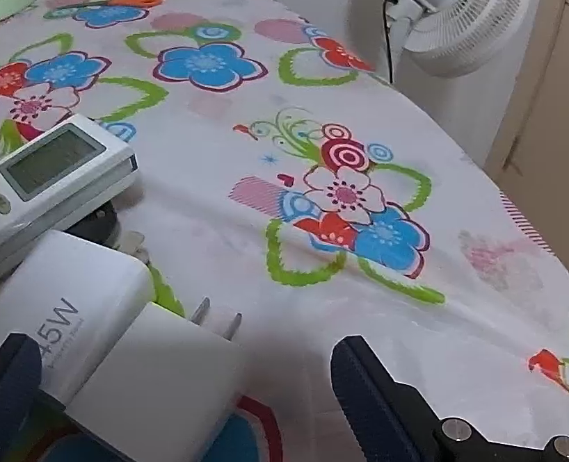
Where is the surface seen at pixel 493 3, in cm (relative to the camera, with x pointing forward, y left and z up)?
(51.2, -32.7, 32.0)

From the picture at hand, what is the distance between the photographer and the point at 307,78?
11.47 inches

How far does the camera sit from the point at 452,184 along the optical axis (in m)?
0.23

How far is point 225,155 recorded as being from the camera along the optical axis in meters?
0.22

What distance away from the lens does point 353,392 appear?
10.4 centimetres

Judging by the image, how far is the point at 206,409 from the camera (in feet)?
0.36

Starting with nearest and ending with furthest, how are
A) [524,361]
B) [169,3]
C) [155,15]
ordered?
[524,361]
[155,15]
[169,3]

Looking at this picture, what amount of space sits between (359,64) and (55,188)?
0.26 m

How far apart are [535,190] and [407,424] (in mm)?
1269

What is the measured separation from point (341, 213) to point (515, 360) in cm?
10.4

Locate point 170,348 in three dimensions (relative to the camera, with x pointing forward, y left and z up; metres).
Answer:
(0.120, 0.033, -0.035)

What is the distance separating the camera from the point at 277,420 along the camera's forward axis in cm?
13.2

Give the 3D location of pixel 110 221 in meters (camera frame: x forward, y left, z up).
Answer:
(0.164, 0.070, 0.004)

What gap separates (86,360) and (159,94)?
196mm

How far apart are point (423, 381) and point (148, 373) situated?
97mm

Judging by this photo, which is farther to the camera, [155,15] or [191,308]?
[155,15]

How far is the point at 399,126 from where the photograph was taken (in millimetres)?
261

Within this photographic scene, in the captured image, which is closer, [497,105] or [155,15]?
[155,15]

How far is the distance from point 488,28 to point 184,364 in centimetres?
63.3

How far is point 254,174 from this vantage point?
212 mm

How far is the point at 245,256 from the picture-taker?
17.6 cm

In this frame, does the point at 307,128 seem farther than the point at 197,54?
No

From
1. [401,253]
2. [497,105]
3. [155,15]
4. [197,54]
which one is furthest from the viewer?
[497,105]
